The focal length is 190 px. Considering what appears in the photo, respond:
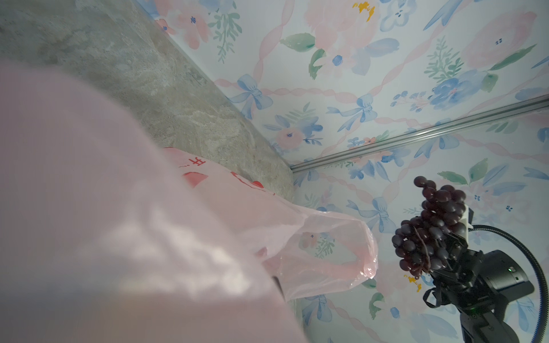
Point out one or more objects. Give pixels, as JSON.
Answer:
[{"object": "bag", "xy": [296, 231]}]

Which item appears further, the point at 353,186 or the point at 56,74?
the point at 353,186

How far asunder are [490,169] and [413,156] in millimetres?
225

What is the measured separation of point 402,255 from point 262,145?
21.31 inches

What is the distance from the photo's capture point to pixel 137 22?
0.374m

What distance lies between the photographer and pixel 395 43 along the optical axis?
1.661 ft

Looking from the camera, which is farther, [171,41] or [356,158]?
[356,158]

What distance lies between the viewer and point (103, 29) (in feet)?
1.031

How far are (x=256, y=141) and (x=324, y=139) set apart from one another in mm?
327

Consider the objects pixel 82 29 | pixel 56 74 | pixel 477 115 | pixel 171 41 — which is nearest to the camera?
pixel 56 74

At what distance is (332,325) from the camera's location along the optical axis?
0.746 metres

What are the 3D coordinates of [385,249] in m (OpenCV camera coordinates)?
(0.453, 0.269, 0.750)

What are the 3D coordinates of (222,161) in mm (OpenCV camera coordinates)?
(-128, -39, 519)

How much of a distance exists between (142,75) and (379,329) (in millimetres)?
981

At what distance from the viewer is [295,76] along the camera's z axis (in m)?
0.578

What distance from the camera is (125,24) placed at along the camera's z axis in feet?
1.150

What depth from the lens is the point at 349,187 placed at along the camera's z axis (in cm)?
90.1

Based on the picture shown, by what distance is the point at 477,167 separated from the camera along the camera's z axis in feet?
2.305
